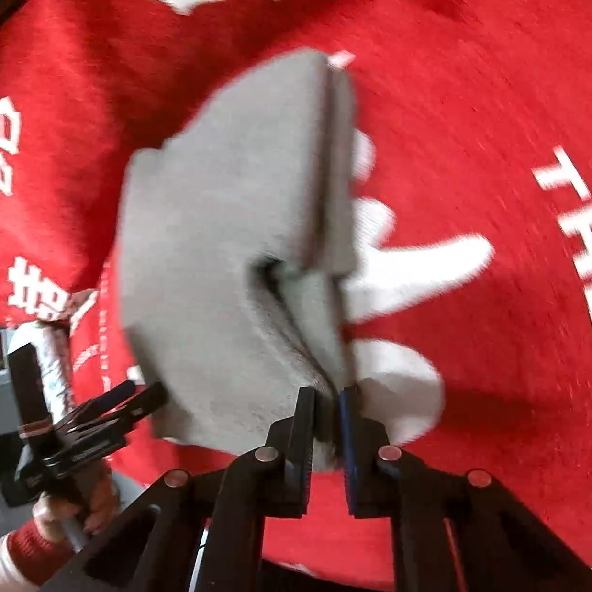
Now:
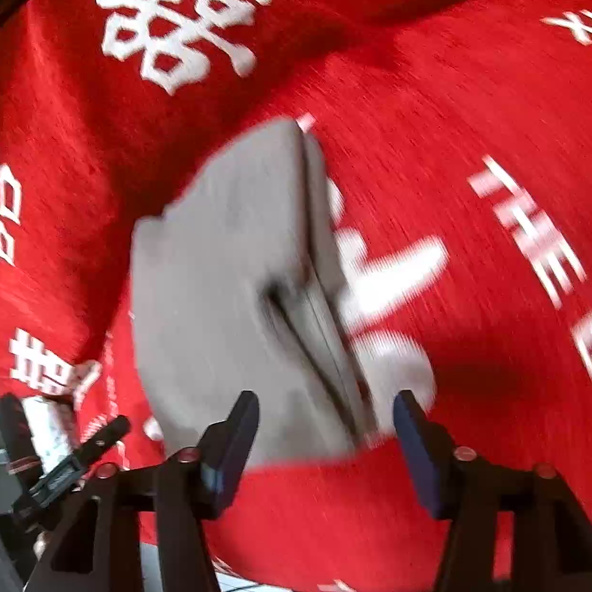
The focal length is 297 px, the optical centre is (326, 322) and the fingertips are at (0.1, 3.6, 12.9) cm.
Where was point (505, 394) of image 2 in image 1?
[513, 433]
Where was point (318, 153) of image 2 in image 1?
[351, 96]
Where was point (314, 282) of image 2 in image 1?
[317, 259]
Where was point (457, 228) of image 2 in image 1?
[509, 224]
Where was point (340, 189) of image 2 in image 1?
[372, 143]
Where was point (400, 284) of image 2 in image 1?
[428, 275]
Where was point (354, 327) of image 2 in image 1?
[360, 319]
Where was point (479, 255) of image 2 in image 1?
[528, 263]
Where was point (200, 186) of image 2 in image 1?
[208, 119]
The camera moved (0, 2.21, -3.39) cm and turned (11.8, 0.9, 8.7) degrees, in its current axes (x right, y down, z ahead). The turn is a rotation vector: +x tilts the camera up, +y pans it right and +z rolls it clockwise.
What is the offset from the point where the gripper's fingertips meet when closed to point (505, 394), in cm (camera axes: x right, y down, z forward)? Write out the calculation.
In image 1: (513, 433)
Lens distortion: large, but it mostly cancels out here
With the camera's turn undone = (513, 433) rotated by (-11.8, -0.9, -8.7) degrees = (545, 474)
Disparity in y = 474 - 394 = 80 px
Pixels from centre = 474 - 322 = 152 px
Depth = (focal length · move down - pixels from centre · move ahead) / disparity = (297 · 2.21 - 152 · (-3.39)) / 80 = (656.37 - (-515.28)) / 80 = 1171.65 / 80 = 14.6 cm
Right of the camera ≈ 10.4 cm
Down from the camera ≈ 4.2 cm
From the fingertips = (right, down, depth) - fingertips = (10.4, 4.2, 14.6) - (0.1, 3.6, 12.9) = (10.3, 0.6, 1.7) cm
Would the fingertips close on that exact spot? no
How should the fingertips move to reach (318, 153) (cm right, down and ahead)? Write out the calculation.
In image 1: (351, 96)
Lens distortion: too large to triangulate
Estimated depth ≈ 20.9 cm
Right of the camera ≈ -0.6 cm
Down from the camera ≈ -13.5 cm
From the fingertips = (right, down, depth) - fingertips = (-0.6, -13.5, 20.9) - (0.1, 3.6, 12.9) = (-0.7, -17.1, 8.0) cm
Would the fingertips close on that exact spot? no
